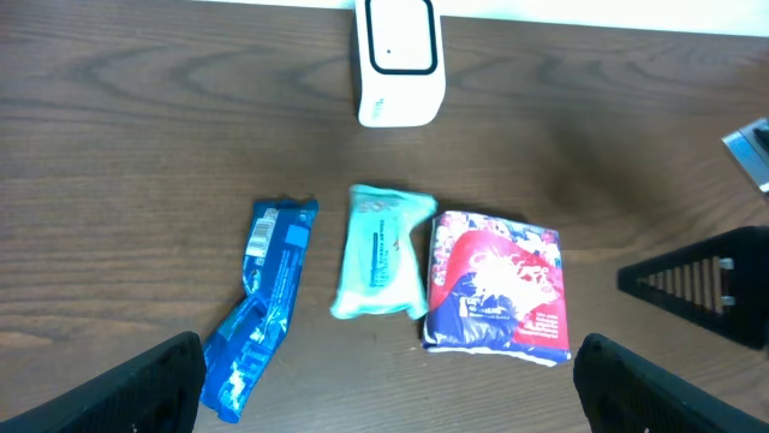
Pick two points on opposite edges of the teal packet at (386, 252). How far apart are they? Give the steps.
Actual size ≈ 11.7 cm
Edges: (378, 313), (396, 190)
Size in pixels = sqrt((396 - 378)^2 + (313 - 190)^2) = 124 px
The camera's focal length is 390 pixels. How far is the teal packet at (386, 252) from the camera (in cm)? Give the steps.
Distance = focal length * actual size / size in pixels = 390 * 11.7 / 124 = 36.8 cm
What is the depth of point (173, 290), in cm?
33.6
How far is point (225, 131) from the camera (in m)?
0.393
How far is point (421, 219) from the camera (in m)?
0.389
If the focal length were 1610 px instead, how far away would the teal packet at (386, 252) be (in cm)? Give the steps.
Distance = focal length * actual size / size in pixels = 1610 * 11.7 / 124 = 151.9 cm
